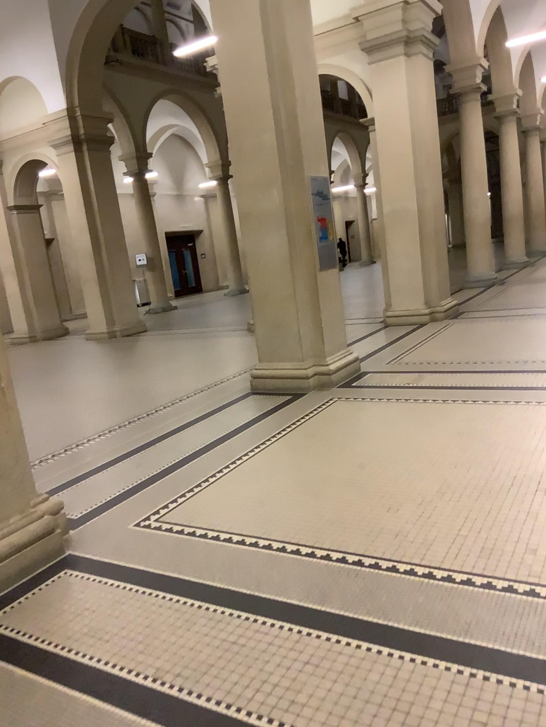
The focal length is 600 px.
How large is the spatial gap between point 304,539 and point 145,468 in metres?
1.67

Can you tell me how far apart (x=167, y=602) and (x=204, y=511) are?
87 centimetres

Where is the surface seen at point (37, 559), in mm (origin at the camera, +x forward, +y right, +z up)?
(3033, -1181, -1027)

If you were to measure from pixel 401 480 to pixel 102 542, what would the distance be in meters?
1.71

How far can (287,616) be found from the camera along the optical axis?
2365 millimetres

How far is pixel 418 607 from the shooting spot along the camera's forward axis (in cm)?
231

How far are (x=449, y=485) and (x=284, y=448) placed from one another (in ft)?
4.34

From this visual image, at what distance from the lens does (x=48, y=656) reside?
2.32 m

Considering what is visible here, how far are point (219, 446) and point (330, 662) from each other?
258 cm

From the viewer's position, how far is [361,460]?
3930mm

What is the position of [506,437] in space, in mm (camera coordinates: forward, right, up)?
(3957, 1539, -538)

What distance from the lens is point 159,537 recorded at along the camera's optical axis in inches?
126

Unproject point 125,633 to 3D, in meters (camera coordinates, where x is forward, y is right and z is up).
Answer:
(2.40, -0.58, -1.11)

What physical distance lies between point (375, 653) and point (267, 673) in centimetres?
38

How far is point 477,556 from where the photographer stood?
2.59 meters

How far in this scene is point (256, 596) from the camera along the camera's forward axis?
2.53 m

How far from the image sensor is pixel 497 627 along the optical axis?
2.14 meters

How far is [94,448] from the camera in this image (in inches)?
189
